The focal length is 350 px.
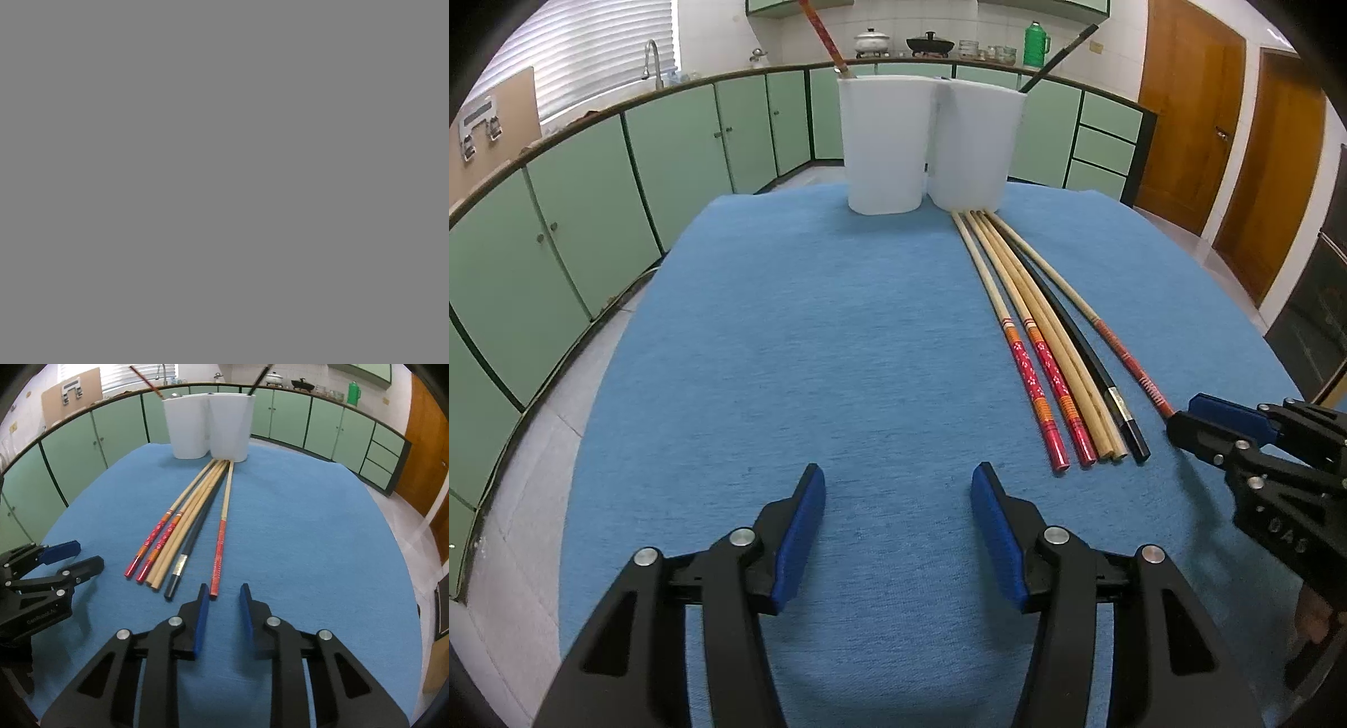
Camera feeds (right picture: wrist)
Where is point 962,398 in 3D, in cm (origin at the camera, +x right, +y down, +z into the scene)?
(2.9, 0.8, 15.0)

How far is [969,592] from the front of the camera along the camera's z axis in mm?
99

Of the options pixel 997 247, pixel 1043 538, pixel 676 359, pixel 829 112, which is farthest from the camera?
pixel 829 112

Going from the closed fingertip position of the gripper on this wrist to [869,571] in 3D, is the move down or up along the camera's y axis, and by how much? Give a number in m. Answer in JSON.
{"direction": "down", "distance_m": 0.030}

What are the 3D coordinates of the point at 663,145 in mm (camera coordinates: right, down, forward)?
(-935, -939, 887)

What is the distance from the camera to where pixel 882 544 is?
11.0 centimetres

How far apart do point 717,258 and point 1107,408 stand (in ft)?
0.915

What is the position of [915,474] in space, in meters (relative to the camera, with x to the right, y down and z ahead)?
(0.007, 0.035, 0.128)

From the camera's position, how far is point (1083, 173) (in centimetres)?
152.8

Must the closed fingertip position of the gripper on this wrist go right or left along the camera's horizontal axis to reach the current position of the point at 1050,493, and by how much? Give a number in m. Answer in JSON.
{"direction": "right", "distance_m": 0.061}

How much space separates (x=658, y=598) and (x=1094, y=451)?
6.43 inches

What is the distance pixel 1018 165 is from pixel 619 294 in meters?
2.136

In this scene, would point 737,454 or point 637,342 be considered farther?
point 637,342

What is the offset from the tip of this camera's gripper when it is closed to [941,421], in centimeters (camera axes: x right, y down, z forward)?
(1.8, -1.7, 1.2)

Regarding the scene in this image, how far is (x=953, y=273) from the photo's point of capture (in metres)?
0.213

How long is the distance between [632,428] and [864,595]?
136mm

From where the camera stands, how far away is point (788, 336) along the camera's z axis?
0.570 ft

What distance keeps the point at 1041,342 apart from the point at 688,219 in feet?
5.266

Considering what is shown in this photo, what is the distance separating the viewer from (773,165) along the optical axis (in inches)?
63.73

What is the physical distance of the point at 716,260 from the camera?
0.745 ft

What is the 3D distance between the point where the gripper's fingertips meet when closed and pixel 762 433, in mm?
58

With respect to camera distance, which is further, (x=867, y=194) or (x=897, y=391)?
(x=867, y=194)

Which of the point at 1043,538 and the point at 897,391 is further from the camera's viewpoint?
the point at 897,391

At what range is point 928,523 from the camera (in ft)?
0.378

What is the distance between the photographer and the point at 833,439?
136 millimetres

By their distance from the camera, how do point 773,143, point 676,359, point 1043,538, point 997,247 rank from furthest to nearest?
point 773,143
point 997,247
point 676,359
point 1043,538

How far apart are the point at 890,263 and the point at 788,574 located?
19.4 centimetres
